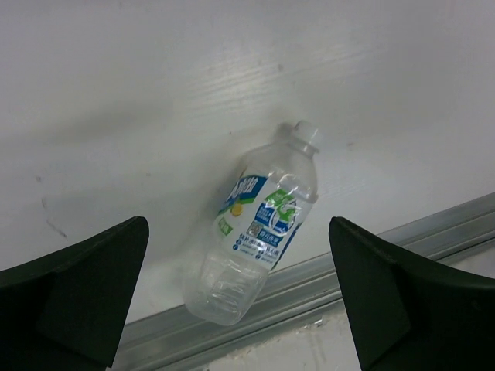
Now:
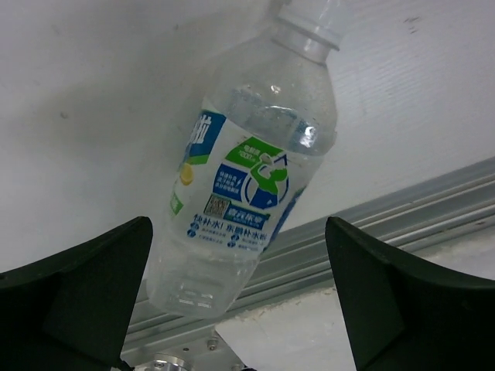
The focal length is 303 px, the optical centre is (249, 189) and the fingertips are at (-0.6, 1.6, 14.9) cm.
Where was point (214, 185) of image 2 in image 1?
[256, 215]
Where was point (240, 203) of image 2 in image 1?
[268, 228]
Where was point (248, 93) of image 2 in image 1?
[277, 167]
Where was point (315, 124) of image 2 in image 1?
[309, 186]
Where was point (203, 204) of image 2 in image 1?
[247, 227]
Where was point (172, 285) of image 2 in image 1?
[209, 291]
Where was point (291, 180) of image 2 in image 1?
[296, 216]
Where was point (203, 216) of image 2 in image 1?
[245, 235]
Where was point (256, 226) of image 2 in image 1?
[274, 245]
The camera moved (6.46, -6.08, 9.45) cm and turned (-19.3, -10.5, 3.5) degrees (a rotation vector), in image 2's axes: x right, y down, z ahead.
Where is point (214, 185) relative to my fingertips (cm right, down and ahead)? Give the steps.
Same point in image 1: (256, 215)
Lens distortion: small
With the camera's turn undone = (256, 215) rotated by (19.3, 10.5, -3.5) degrees = (312, 108)
Parallax in x = 312 − 214 = 98 px
Pixels from centre = 312 − 249 = 63 px
Depth = (focal length × move right − pixels from centre × move ahead) / parallax = (303 × 6.46 − 63 × 9.45) / 98 = (1957.38 − 595.35) / 98 = 1362.03 / 98 = 13.9 cm
Right of the camera = (x − centre x) × depth / focal length = (214 − 249) × 13.9 / 303 = -1.6 cm
Down from the camera = (y − centre y) × depth / focal length = (185 − 189) × 13.9 / 303 = -0.2 cm
From the fingertips = (right, down, depth) − fingertips = (-1.6, -0.2, 13.9) − (-0.6, 1.6, 14.9) = (-1.0, -1.8, -1.0) cm
Between the fingers? no
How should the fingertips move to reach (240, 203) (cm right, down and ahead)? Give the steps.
Same point in image 1: (268, 228)
Lens distortion: small
With the camera's turn undone = (268, 228) rotated by (19.3, 10.5, -3.5) degrees = (326, 121)
Parallax in x = 326 − 240 = 86 px
Pixels from centre = 326 − 249 = 77 px
Depth = (focal length × move right − pixels from centre × move ahead) / parallax = (303 × 6.46 − 77 × 9.45) / 86 = (1957.38 − 727.65) / 86 = 1229.73 / 86 = 14.3 cm
Right of the camera = (x − centre x) × depth / focal length = (240 − 249) × 14.3 / 303 = -0.4 cm
Down from the camera = (y − centre y) × depth / focal length = (203 − 189) × 14.3 / 303 = 0.7 cm
From the fingertips = (right, down, depth) − fingertips = (-0.4, 0.7, 14.3) − (-0.6, 1.6, 14.9) = (0.2, -0.9, -0.6) cm
Between the fingers? maybe
